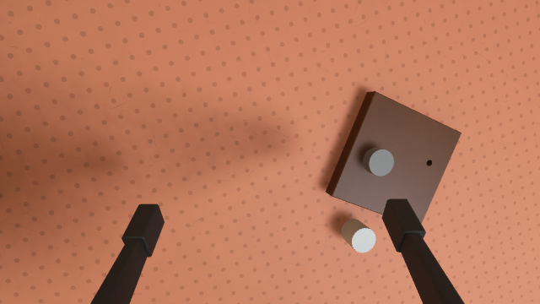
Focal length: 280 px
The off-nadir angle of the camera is 13 deg.
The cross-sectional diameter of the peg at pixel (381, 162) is 1.7 cm.
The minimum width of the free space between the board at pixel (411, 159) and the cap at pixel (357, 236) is 1.1 cm.
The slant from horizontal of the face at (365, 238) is 0 deg.
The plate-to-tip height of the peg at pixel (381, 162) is 0.8 cm.
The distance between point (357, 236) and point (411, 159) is 6.3 cm.
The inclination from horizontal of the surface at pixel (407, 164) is 0 deg.
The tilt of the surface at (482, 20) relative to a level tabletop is 0 deg.
